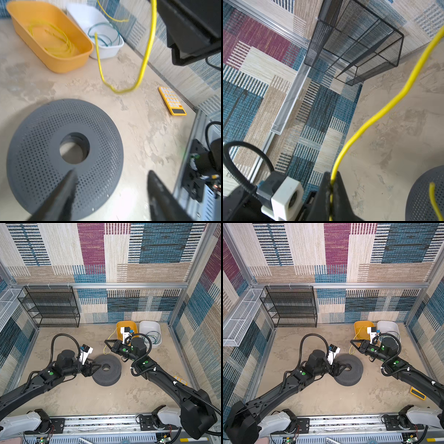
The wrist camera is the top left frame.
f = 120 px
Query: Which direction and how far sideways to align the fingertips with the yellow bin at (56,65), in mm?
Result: Just about 147 mm left.
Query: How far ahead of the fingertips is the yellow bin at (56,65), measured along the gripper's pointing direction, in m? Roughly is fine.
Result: Approximately 0.30 m.
